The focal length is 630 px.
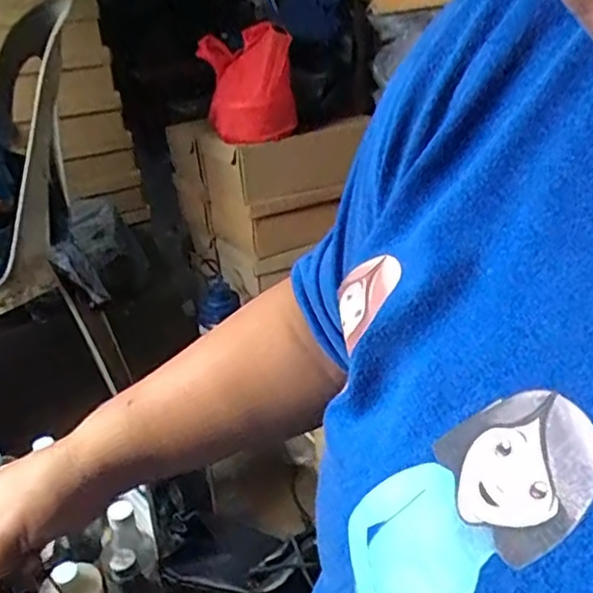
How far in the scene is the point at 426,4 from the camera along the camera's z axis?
98.5 centimetres

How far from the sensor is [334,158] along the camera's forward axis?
1.22 metres

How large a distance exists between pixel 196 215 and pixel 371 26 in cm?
50.1

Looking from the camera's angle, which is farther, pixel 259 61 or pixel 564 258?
pixel 259 61

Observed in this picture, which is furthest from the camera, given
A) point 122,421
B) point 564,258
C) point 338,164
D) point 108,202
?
point 108,202

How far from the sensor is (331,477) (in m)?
0.22

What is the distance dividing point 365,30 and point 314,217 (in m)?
0.37

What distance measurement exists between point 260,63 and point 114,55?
975mm

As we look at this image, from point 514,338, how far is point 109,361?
1.20 metres

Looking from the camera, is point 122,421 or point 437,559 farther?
point 122,421

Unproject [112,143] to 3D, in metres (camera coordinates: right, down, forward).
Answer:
(-0.564, -0.470, 1.934)

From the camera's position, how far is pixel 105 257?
62.05 inches

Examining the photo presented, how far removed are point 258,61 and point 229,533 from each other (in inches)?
29.06

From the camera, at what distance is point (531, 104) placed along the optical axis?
7.73 inches

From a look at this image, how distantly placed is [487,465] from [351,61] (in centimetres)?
111.7

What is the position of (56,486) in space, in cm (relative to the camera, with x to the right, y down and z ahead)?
(-14.7, 11.6, 38.6)

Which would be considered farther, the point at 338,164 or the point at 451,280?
the point at 338,164

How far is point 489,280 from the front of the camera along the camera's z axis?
0.668 feet

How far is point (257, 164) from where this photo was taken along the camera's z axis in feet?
3.51

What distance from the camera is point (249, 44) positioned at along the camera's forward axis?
3.426 ft

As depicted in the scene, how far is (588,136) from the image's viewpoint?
182 mm

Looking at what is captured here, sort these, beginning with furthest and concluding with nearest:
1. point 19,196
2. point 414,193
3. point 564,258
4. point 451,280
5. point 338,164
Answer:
1. point 338,164
2. point 19,196
3. point 414,193
4. point 451,280
5. point 564,258

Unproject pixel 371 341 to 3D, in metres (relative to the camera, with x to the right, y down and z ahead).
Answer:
(0.026, 0.016, 0.221)
